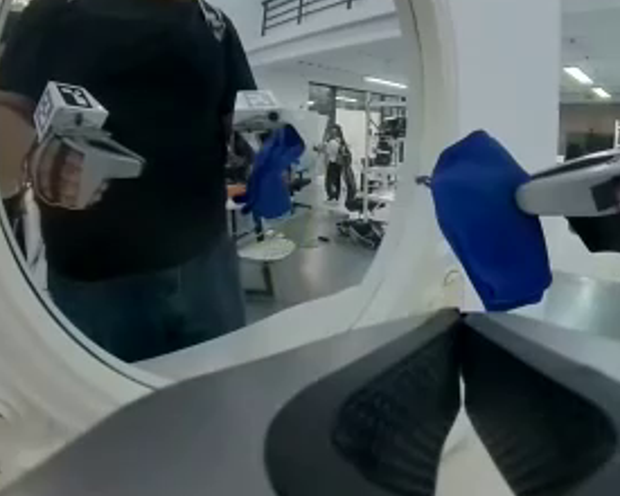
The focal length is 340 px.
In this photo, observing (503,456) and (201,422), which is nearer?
(201,422)

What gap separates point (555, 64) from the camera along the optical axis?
757mm

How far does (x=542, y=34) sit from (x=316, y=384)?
1015 mm

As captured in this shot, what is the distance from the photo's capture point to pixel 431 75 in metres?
0.40

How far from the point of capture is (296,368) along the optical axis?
0.292ft

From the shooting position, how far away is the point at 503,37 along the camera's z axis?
1.636ft

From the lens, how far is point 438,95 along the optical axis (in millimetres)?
411

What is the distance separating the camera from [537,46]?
2.059 ft

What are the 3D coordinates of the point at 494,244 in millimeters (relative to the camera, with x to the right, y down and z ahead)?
(123, 3, 213)

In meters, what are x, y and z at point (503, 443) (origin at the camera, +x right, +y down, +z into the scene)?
(0.051, 0.063, 0.091)

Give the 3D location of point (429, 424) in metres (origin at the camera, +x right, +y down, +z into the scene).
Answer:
(0.032, 0.056, 0.100)

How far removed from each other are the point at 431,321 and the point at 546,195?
0.516 feet

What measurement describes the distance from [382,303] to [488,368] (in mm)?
380

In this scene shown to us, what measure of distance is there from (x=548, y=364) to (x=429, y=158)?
1.403 ft

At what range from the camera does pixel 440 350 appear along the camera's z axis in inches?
3.93

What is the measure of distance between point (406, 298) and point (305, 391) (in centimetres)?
42.4

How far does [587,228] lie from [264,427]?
23.9 cm

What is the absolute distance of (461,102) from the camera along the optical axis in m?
0.44

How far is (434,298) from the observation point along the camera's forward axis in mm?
516
